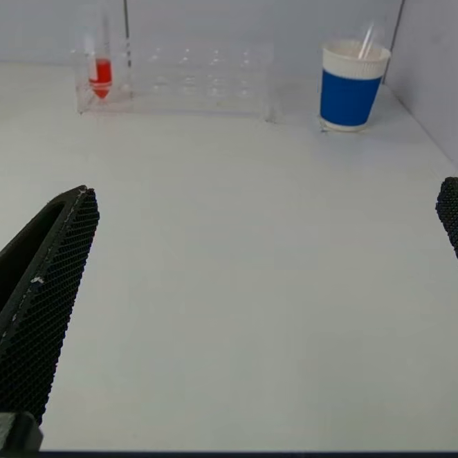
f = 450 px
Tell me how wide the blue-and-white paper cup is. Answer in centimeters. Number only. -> 6.4
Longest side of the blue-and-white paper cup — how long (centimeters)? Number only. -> 11.0
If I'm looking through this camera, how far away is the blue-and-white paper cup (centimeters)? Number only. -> 49.6
